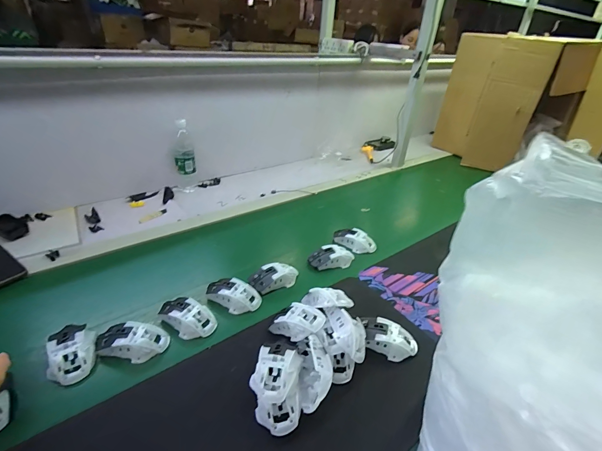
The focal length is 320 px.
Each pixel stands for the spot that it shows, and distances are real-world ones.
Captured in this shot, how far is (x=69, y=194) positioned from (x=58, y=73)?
44.3 centimetres

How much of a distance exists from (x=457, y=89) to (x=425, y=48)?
1.583ft

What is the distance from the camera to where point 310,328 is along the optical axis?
0.528 meters

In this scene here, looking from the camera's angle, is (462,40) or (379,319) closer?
(379,319)

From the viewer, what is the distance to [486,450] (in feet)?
1.006

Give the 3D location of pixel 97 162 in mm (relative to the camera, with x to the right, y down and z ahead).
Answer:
(-686, -212, 1094)

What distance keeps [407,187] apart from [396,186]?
60mm

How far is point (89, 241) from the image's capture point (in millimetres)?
783

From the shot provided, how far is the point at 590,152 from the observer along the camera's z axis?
1.379 m

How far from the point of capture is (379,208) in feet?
4.245

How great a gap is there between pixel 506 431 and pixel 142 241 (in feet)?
2.647

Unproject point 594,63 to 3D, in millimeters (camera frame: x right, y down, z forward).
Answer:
(1205, -664, 1334)

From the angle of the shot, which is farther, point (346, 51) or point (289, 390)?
point (346, 51)

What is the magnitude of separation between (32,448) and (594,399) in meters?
0.594

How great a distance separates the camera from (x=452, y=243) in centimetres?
42.2

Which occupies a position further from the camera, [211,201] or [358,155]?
[358,155]

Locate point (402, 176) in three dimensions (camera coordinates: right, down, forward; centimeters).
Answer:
(42.9, -20.7, 136.9)

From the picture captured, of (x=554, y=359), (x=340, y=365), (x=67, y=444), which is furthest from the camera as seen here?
(x=340, y=365)

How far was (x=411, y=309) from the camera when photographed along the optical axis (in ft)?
2.180

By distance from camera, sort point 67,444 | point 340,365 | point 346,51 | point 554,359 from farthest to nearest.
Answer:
point 346,51 → point 340,365 → point 67,444 → point 554,359

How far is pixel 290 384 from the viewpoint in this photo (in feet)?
1.504

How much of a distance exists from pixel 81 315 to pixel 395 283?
63.5 centimetres

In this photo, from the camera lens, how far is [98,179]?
1.135 m
